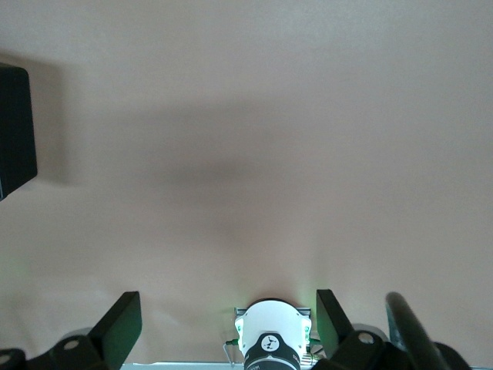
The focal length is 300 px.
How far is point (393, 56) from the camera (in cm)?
48.8
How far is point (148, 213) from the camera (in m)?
0.656
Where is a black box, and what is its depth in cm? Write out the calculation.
Position in the image: (18, 150)
Endpoints: (18, 67), (18, 187)
Size in pixels = 187 - 67 = 120 px
Real size: about 22.4 cm
Distance from the camera = focal length * real size / size in pixels = 300 * 22.4 / 120 = 56.0 cm
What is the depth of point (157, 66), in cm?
52.8
